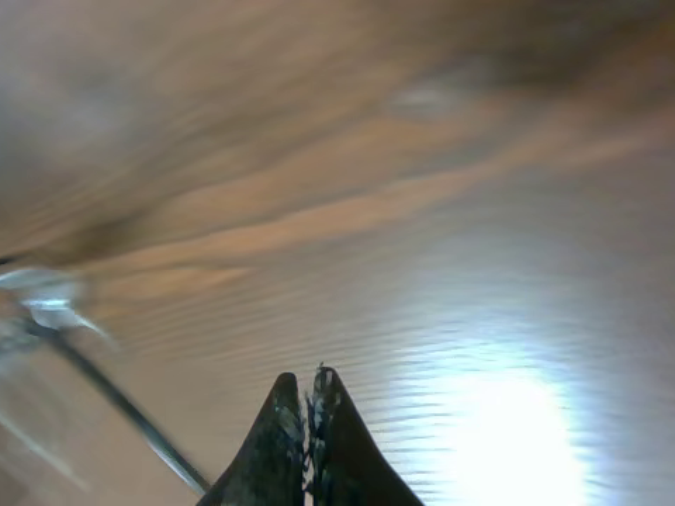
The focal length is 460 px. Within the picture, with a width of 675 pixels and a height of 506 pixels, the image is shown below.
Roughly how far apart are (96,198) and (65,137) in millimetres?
44

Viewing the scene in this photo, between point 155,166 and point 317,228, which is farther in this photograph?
point 155,166

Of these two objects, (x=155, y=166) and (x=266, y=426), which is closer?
(x=266, y=426)

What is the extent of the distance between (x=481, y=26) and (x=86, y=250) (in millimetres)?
252

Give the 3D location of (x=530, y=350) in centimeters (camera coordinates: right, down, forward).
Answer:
(7.5, 3.8, 18.5)

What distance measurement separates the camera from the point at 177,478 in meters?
0.29

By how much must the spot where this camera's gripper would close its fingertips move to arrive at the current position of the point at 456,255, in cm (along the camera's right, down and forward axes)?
(5.6, -3.4, 9.5)

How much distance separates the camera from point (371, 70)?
7.36 inches

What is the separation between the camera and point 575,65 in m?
0.16

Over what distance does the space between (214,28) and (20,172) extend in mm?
183

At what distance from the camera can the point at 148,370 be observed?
0.28 m

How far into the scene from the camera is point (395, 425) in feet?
0.71

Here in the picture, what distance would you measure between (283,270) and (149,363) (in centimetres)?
12.1

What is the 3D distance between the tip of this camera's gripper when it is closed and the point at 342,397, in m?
0.02

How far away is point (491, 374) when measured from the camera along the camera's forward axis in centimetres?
19.4

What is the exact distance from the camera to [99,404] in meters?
0.30

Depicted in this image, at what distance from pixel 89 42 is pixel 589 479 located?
32.1 centimetres

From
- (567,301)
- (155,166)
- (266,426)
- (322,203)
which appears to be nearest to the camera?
(266,426)

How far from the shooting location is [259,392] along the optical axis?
245 mm

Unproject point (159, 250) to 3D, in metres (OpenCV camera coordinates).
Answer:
(-0.102, -0.001, 0.253)

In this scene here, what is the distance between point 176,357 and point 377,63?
19.5cm

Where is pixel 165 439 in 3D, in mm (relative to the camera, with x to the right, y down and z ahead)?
(-111, 120, 284)

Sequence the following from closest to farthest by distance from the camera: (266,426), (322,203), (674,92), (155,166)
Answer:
(266,426) → (674,92) → (322,203) → (155,166)

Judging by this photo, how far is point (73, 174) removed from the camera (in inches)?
10.60

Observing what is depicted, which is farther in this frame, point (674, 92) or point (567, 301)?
point (567, 301)

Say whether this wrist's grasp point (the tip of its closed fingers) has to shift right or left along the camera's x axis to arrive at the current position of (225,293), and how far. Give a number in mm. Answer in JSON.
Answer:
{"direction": "left", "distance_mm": 51}

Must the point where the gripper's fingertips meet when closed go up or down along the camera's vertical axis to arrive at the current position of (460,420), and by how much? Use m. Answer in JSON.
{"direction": "down", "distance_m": 0.038}
